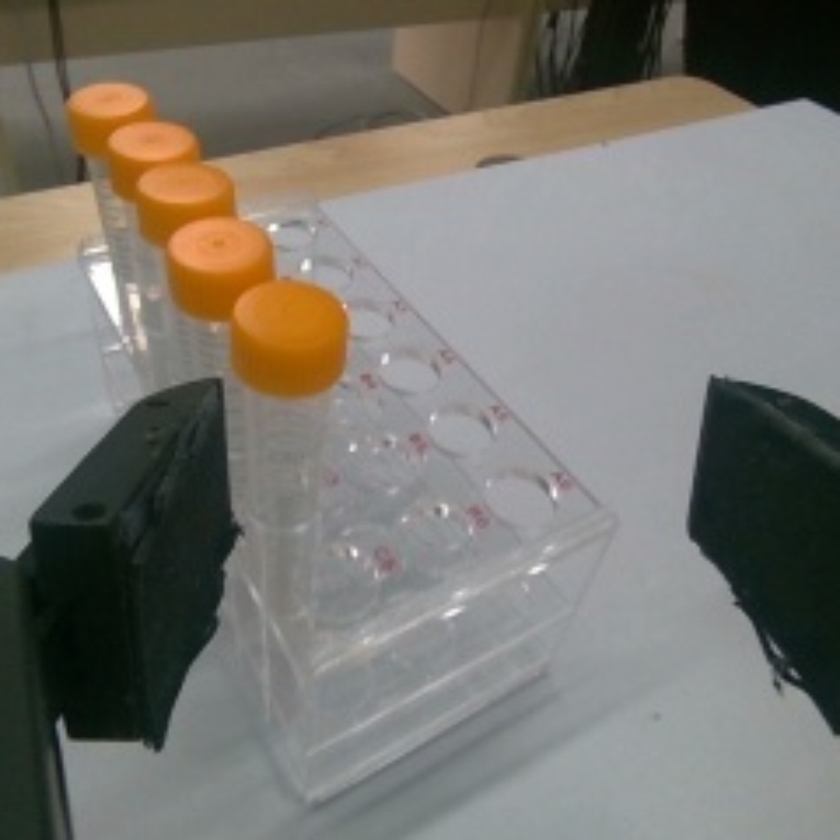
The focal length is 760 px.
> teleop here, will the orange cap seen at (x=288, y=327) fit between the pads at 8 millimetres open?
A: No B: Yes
A
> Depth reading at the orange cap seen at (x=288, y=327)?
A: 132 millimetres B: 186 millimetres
A
